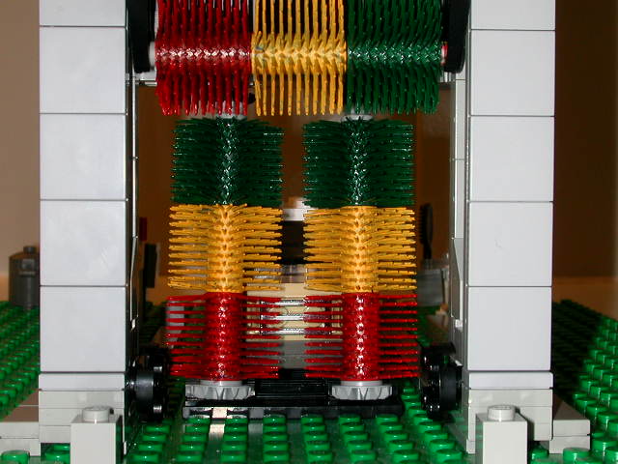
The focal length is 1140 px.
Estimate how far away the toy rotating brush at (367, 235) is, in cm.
26.1
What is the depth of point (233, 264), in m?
0.248
